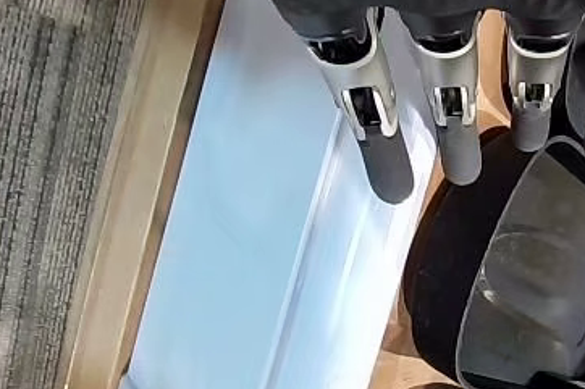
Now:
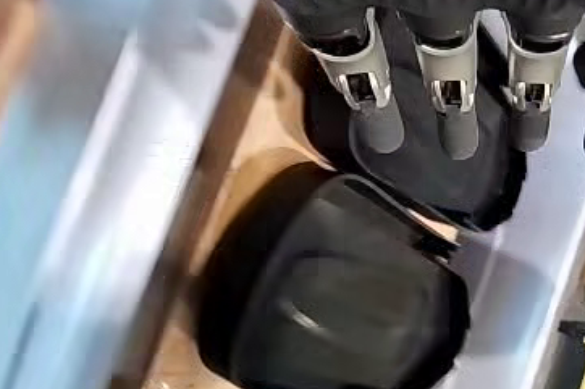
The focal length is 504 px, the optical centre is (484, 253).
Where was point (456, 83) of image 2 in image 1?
on the gripper
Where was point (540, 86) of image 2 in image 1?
on the gripper
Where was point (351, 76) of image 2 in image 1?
on the gripper
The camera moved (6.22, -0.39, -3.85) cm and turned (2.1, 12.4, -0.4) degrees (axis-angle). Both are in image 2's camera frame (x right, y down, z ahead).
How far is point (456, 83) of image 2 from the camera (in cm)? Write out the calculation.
In image 1: it moves with the camera, so can't triangulate
Estimated depth ≈ 15.2 cm
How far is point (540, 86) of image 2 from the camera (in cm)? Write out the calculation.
In image 1: it moves with the camera, so can't triangulate
Estimated depth ≈ 15.4 cm
